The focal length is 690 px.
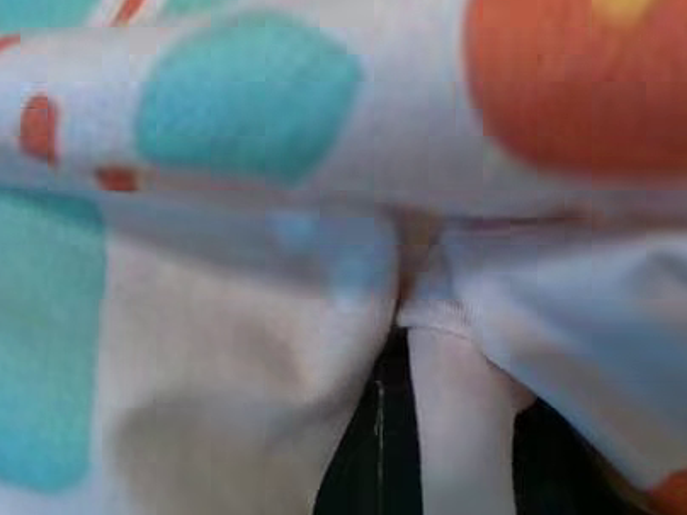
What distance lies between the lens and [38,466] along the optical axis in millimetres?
77

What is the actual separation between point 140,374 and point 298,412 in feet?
0.062

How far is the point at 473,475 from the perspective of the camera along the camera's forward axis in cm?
7.1

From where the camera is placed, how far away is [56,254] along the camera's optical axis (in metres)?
0.084

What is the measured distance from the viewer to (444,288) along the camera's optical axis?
0.266 ft

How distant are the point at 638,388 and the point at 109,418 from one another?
57 millimetres

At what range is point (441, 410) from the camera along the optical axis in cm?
7.4

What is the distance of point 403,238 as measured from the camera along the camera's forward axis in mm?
82

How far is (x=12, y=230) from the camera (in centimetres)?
8.5

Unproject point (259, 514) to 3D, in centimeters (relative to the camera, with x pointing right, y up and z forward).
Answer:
(-1.0, -3.0, 8.1)

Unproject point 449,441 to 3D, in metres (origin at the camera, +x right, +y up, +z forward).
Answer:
(0.011, -0.019, 0.072)

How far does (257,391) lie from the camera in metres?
0.083

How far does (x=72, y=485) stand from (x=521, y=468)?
0.049m

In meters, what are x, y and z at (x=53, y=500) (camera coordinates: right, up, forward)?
(-0.032, -0.027, 0.077)

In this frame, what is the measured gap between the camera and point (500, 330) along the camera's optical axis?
0.075m

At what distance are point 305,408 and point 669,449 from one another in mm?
41

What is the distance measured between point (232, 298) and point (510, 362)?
34 mm
